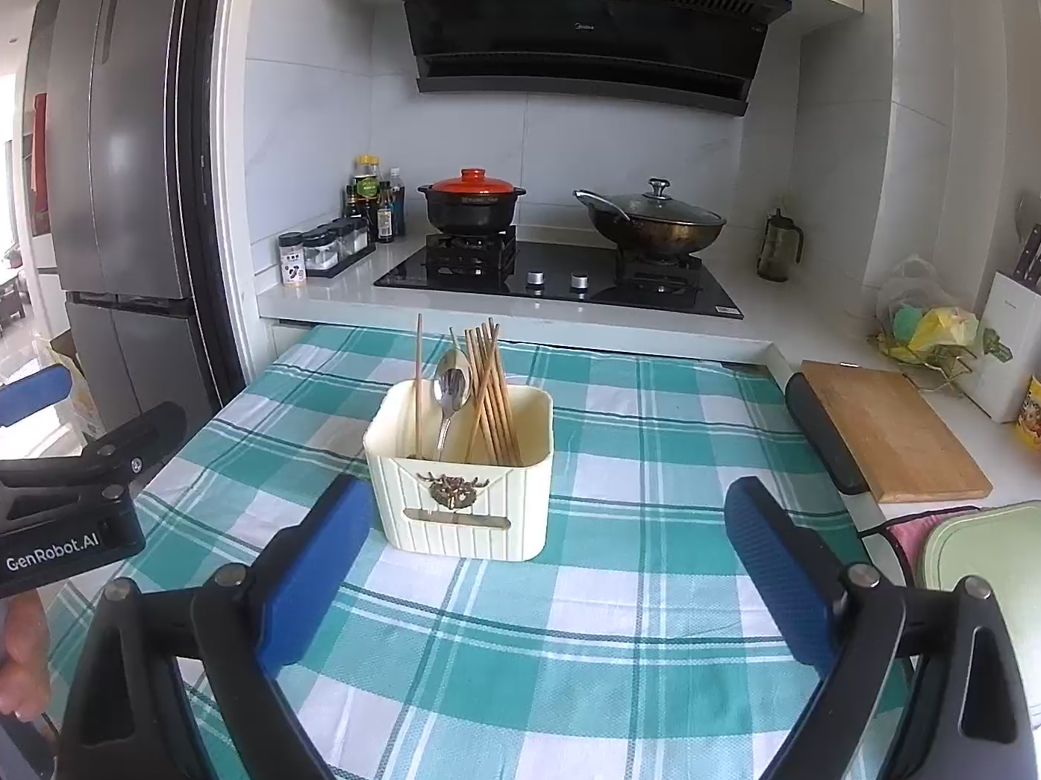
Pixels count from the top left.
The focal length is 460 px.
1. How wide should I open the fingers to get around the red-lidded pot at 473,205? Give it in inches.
7.9 inches
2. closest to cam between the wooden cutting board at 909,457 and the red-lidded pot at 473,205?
the wooden cutting board
